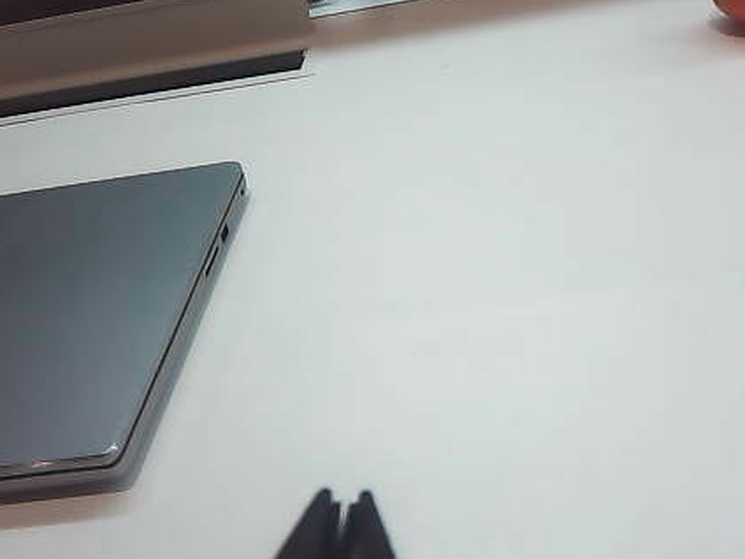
> how far ahead of the gripper tips is the laptop at pixel (21, 322) along its axis
(A) 0.064 meters
(B) 0.034 meters
(C) 0.119 meters
(D) 0.224 meters
(D)
> Which way is the laptop at pixel (21, 322), left or right of the gripper jaws?
(A) right
(B) left
(B)
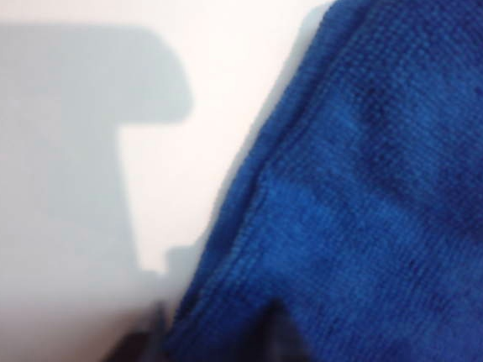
> how far ahead of the gripper tips is the blue rag at pixel (368, 219) along its axis
(A) 0.004 meters
(B) 0.013 meters
(C) 0.007 meters
(D) 0.023 meters
(D)
> Which way is the blue rag at pixel (368, 219), left or right of the gripper jaws?
(A) left
(B) right
(B)
